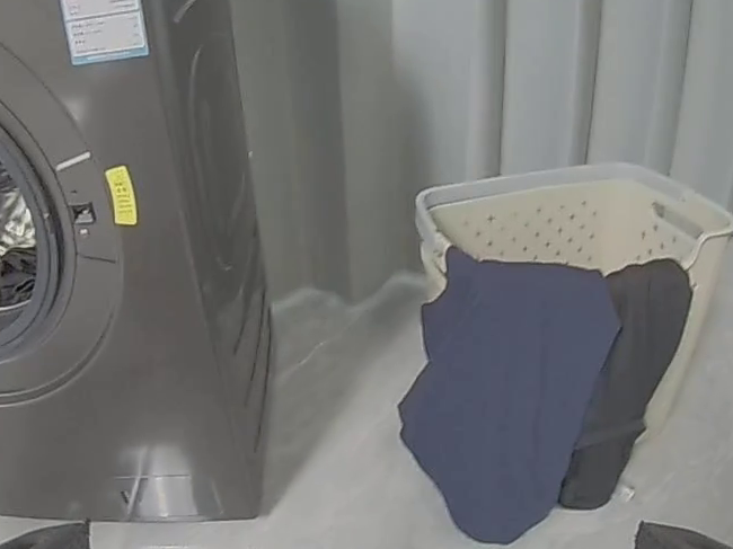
[request] Estimate how far from the lens the black garment at <651, 293> is. Use cm.
[reply] Estimated at 61.2 cm.
[request] Looking at the picture, what's the actual width of the dark blue garment at <515, 336>, in cm?
[reply] Just about 19.1 cm.
[request] between the dark blue garment at <515, 336> and the cream laundry basket which is further from camera
[reply] The cream laundry basket is more distant.
